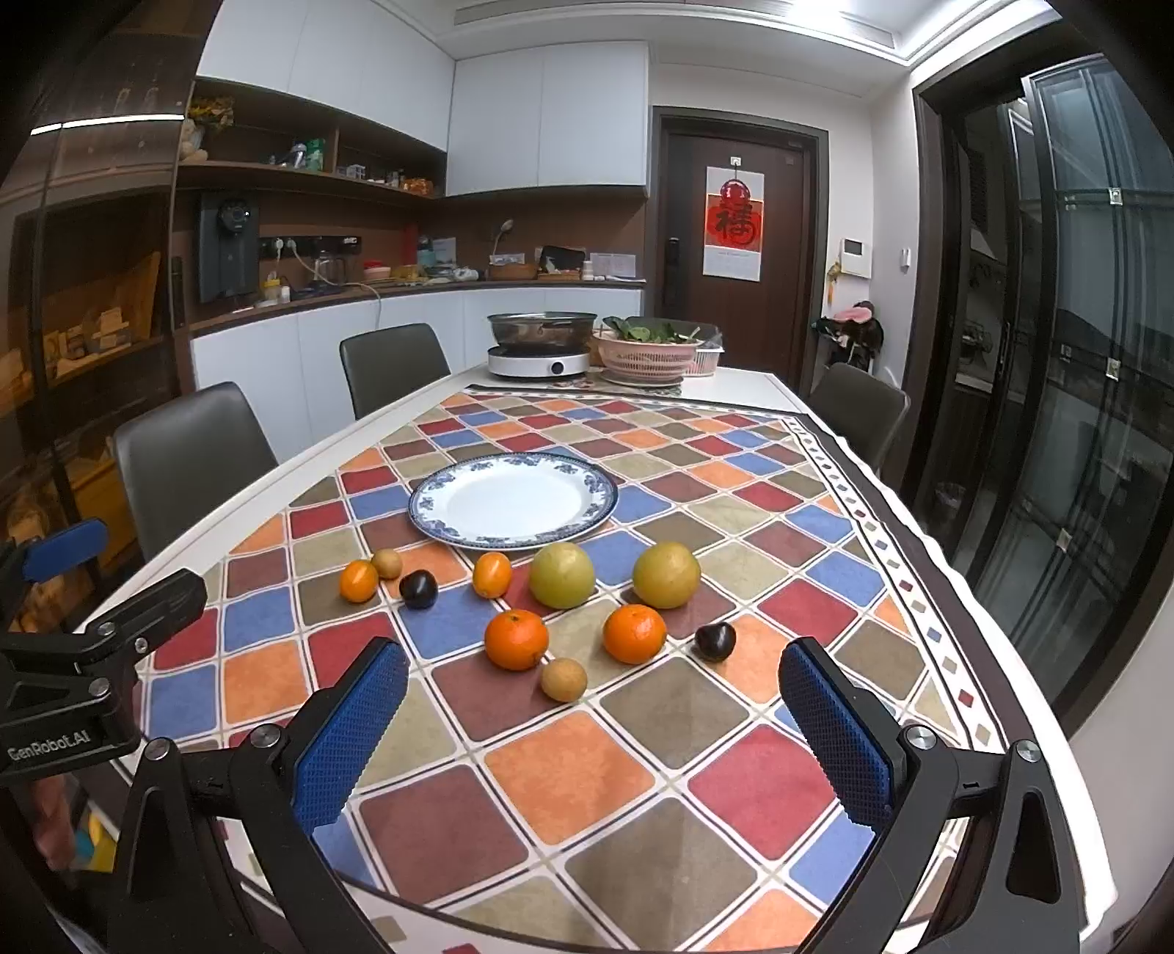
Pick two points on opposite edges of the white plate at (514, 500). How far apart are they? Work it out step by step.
Actual span ~ 21.4 cm
Opposite edges: (411, 519), (617, 488)
Apparent span = sqrt((617 - 411)**2 + (519 - 488)**2) = 208 px
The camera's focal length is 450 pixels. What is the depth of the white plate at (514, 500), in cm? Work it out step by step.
Distance from the camera = focal length * actual span / apparent span = 450 * 21.4 / 208 = 46.3 cm
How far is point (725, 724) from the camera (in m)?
0.237
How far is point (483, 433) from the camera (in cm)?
67.7
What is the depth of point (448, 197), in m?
1.843
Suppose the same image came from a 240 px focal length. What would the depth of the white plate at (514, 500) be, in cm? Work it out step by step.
Distance from the camera = focal length * actual span / apparent span = 240 * 21.4 / 208 = 24.7 cm
